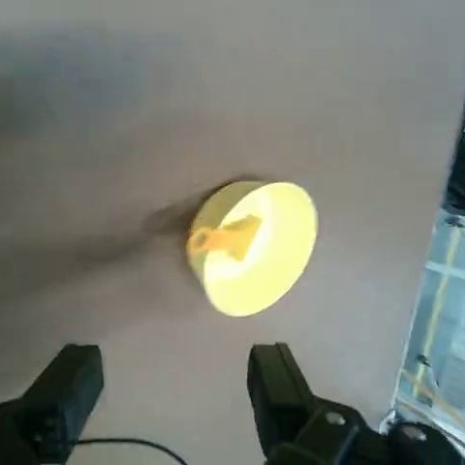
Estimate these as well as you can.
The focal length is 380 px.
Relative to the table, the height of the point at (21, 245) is 0 cm.
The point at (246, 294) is 3 cm above the table.
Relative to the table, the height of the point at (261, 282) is 3 cm.
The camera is 24 cm above the table.
